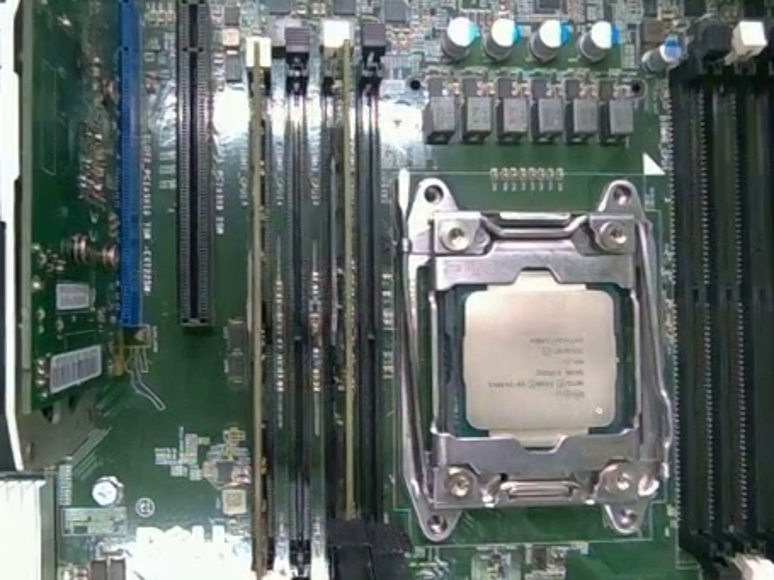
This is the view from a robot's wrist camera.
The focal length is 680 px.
(1) What gripper opening do I need for the square silver processor chip?
Solution: A grasp on the square silver processor chip requires a jaw opening of about 44 mm.
(2) Say the depth of the square silver processor chip.
Solution: From where the picture was taken, the square silver processor chip is about 188 mm away.
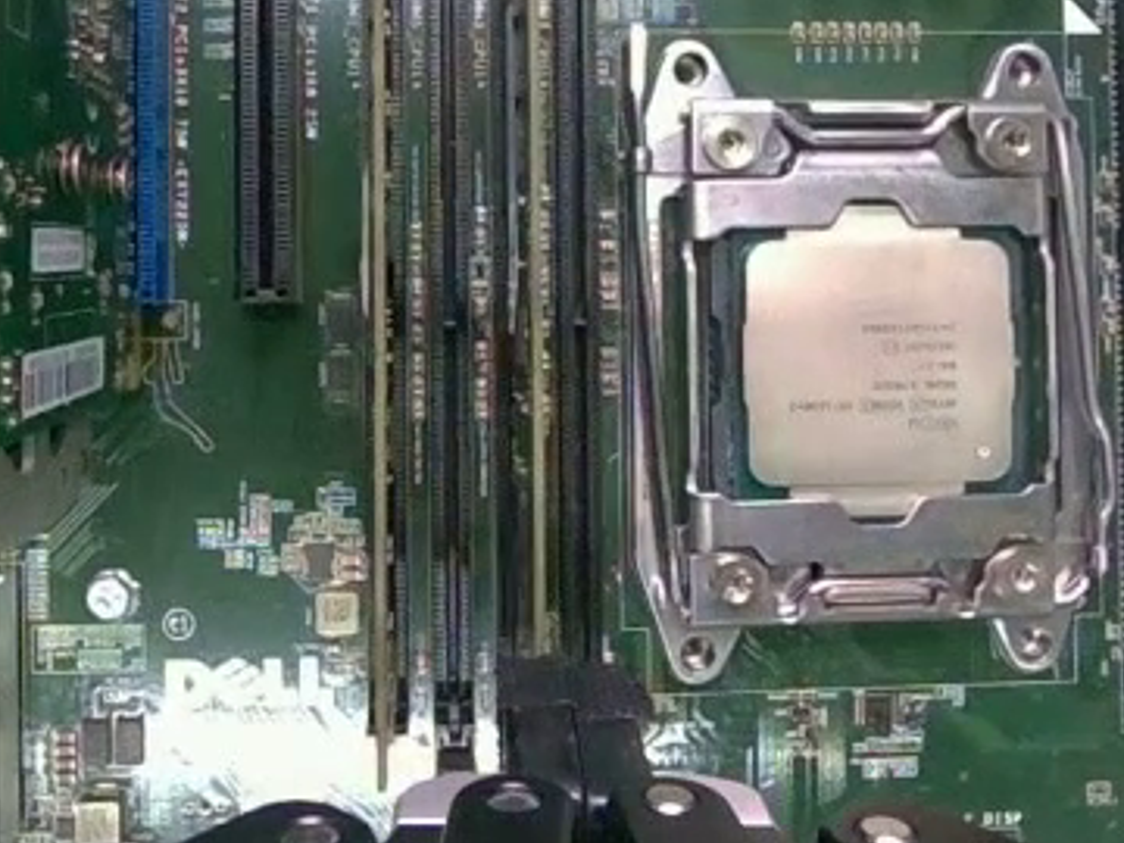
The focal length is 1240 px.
(3) What gripper opening do I need for the processor?
Solution: A grasp on the processor requires a jaw opening of about 44 mm.
(4) Say the depth of the processor.
Solution: From where the picture was taken, the processor is about 195 mm away.
